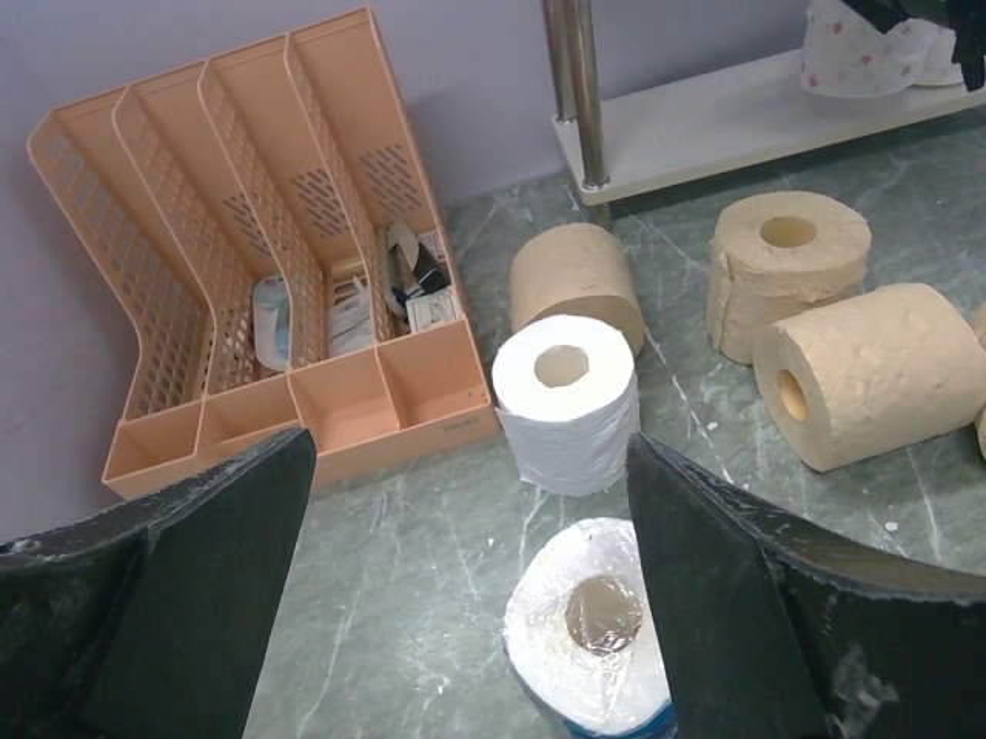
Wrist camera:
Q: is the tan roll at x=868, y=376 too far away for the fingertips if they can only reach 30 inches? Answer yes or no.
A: No.
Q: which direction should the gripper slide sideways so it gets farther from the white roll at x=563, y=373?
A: Left.
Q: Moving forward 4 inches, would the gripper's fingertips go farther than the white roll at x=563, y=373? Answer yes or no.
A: No.
